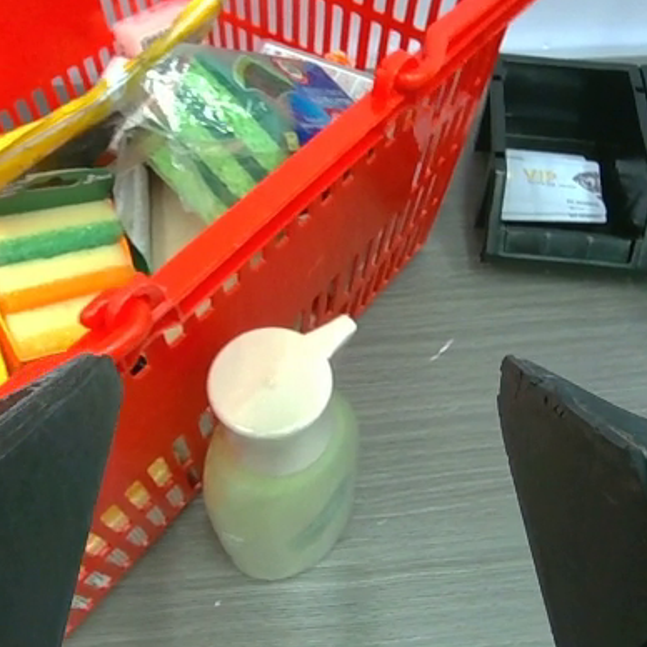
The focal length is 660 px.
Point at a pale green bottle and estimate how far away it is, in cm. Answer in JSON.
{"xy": [280, 462], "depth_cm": 25.9}
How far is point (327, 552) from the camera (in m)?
0.376
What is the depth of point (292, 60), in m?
0.366
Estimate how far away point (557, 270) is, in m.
0.497
